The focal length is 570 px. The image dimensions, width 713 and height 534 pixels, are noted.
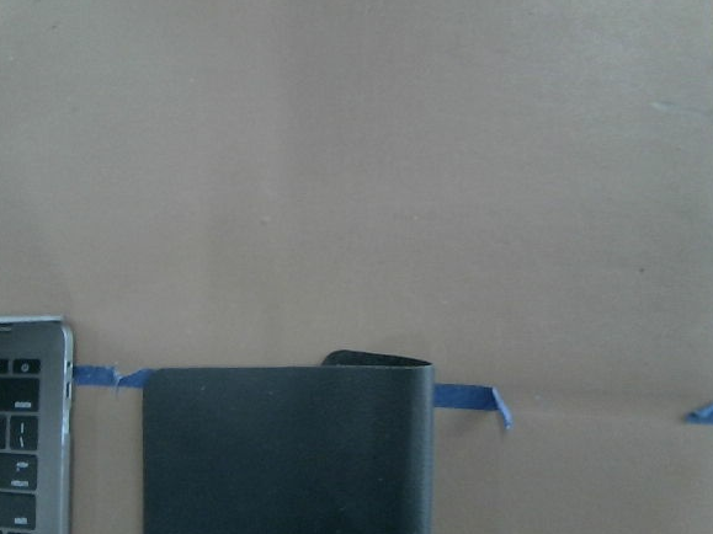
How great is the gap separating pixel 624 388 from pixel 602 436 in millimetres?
21

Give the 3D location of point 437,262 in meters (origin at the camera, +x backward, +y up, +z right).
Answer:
(-0.245, 0.002, 0.035)

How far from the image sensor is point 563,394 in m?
0.229

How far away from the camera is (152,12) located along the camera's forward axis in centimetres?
29.3

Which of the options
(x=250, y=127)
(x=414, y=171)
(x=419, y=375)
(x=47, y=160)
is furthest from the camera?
(x=47, y=160)

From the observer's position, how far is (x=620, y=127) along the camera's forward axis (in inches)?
9.13

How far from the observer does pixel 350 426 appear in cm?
23.8

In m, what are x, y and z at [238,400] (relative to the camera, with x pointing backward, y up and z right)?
(-0.259, -0.061, -0.054)

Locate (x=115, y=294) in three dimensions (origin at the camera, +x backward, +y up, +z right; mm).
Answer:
(-283, -14, -121)

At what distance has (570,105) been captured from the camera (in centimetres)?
23.7

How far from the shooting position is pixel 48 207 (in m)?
0.298

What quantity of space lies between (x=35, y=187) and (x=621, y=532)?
319 millimetres

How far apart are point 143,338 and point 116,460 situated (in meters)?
0.060

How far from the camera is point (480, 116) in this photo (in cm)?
24.6

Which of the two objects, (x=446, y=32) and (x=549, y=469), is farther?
(x=446, y=32)

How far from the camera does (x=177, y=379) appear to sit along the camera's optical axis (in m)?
0.269

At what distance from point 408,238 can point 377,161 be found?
0.038 m

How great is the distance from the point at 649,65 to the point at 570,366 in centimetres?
12.6

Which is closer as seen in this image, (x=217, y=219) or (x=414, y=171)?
(x=414, y=171)

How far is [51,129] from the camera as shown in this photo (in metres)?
0.302

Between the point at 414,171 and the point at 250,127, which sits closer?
the point at 414,171

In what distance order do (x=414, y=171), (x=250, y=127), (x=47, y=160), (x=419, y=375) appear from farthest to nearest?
(x=47, y=160), (x=250, y=127), (x=414, y=171), (x=419, y=375)

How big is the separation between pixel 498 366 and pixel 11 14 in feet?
1.059
